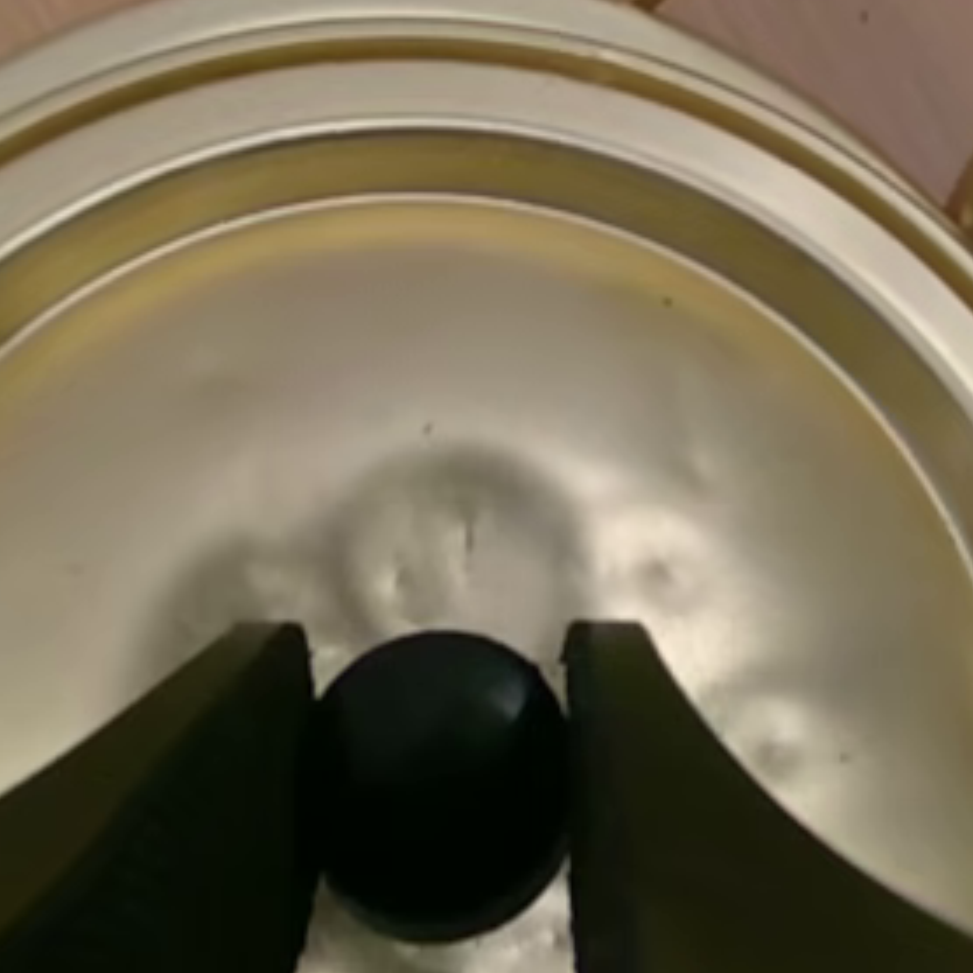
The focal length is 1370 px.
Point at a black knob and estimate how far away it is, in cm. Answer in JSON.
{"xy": [446, 792], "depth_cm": 11.9}
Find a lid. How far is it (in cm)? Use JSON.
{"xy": [488, 372], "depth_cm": 15.7}
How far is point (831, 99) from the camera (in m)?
0.244
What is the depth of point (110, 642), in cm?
14.4
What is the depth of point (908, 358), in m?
0.157
